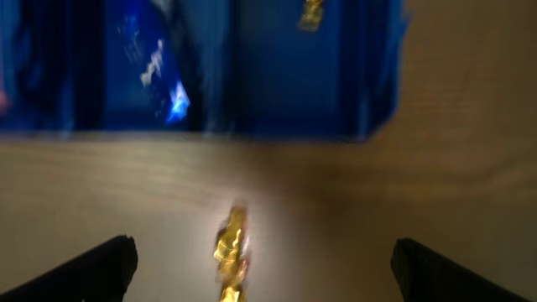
- shift to point the gripper at the gold-wrapped candy at (232, 257): Left 3.1 centimetres, down 10.9 centimetres
- forward reach from the gripper tips to the gold-wrapped candy at (232, 257): 8.6 centimetres
